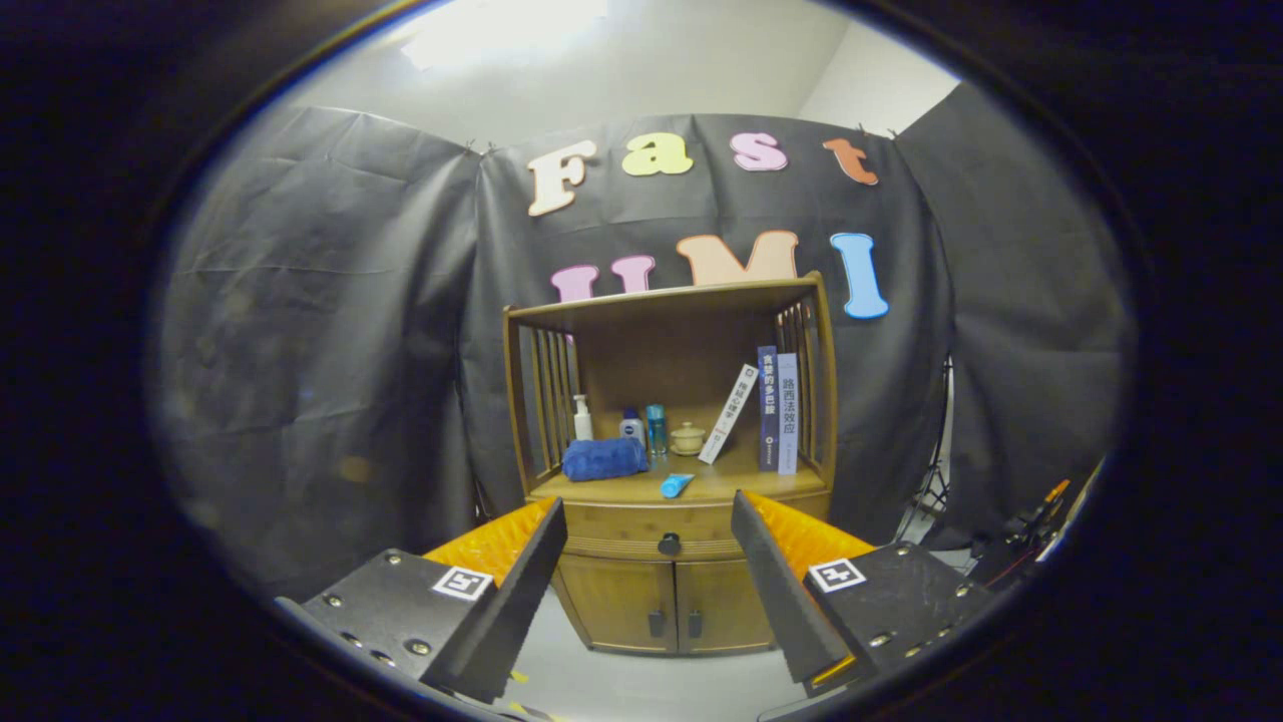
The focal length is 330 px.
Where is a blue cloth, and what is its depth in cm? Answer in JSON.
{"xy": [612, 457], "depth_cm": 64.3}
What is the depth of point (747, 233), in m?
0.83
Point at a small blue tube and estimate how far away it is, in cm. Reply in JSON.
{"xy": [679, 479], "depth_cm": 55.0}
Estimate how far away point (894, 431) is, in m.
0.82
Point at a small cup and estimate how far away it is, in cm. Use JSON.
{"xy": [688, 437], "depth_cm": 74.3}
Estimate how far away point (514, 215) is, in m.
0.92
